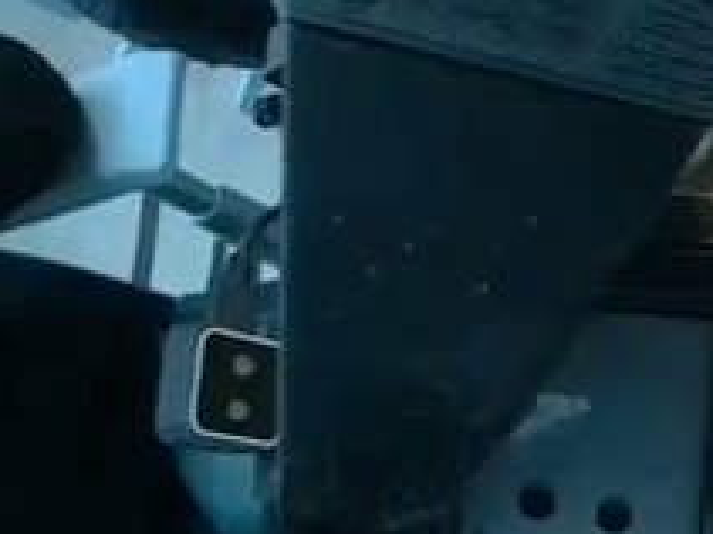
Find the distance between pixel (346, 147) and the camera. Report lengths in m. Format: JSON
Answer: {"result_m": 0.071}
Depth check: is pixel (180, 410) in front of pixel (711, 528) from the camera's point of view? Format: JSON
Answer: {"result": false}
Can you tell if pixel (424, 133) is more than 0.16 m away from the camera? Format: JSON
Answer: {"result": false}
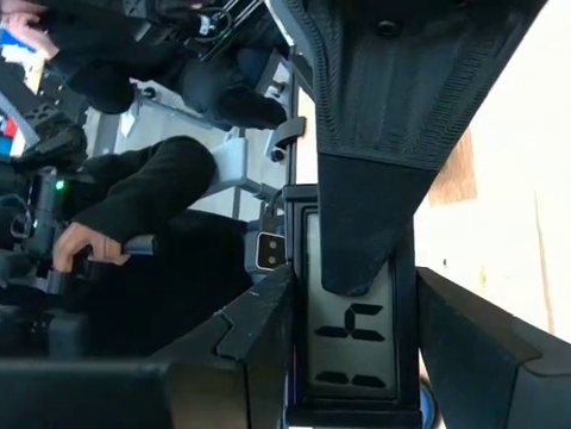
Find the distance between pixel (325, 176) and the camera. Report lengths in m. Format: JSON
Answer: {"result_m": 0.087}
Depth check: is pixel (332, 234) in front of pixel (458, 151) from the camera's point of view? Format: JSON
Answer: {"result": true}
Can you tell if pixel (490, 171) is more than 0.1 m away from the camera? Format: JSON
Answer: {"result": true}
